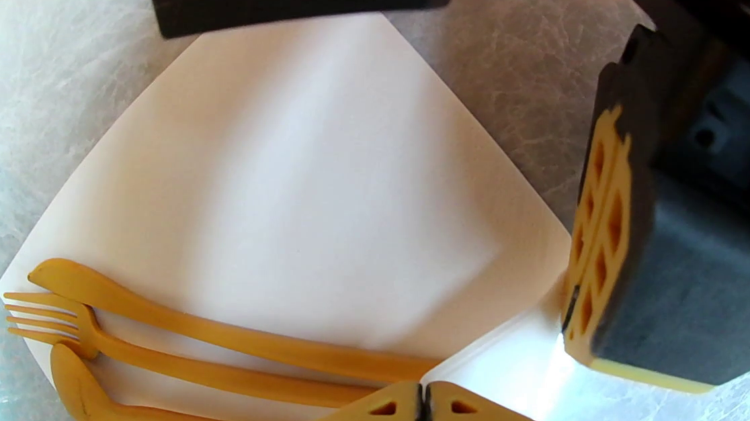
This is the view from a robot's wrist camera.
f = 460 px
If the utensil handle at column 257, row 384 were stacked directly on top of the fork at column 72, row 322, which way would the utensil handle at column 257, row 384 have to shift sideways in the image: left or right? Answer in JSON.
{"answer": "left"}
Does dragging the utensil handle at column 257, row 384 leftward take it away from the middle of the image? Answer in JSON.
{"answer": "yes"}
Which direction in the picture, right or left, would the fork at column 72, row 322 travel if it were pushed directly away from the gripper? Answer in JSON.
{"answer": "left"}
